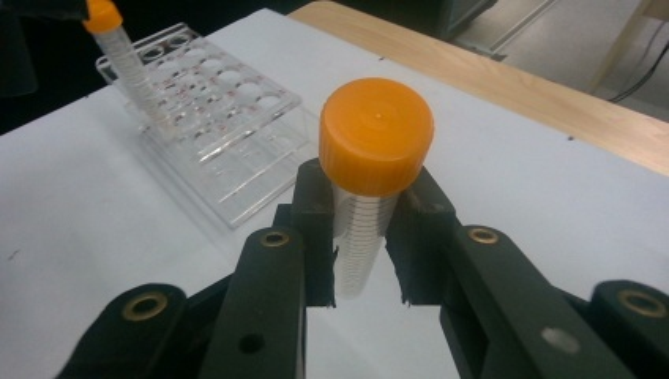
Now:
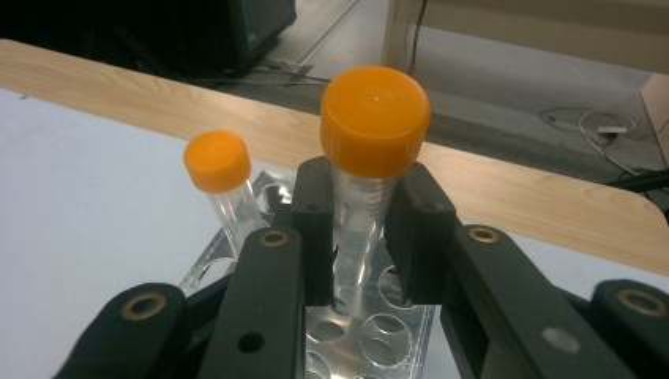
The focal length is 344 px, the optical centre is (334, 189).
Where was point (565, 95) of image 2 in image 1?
out of view
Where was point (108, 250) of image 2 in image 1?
[524, 230]
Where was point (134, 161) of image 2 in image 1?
[514, 143]
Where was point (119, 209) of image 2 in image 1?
[517, 189]
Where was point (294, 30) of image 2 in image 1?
[490, 14]
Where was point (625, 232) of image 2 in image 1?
out of view
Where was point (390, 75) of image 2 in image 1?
moved
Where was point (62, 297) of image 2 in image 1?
hidden
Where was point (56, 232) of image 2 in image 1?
[464, 198]
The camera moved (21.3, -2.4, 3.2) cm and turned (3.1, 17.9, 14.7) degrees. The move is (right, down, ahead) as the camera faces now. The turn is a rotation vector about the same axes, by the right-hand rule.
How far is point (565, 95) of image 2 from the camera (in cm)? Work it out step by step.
Match in image 1: out of view, so can't triangulate
Depth ~ 163.7 cm
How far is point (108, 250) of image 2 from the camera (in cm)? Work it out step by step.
Match in image 1: (524, 230)
Lens distortion: small
Corrected for the turn = (524, 230) rotated by (-3.1, -17.9, -14.7) degrees = (408, 212)
Disparity in x = 408 - 108 = 300 px
Pixels from centre = 408 - 334 = 74 px
Depth = (focal length * move right - pixels from centre * move ahead) / disparity = (344 * 21.3 - 74 * 3.2) / 300 = (7327.2 - 236.8) / 300 = 7090.4 / 300 = 23.6 cm
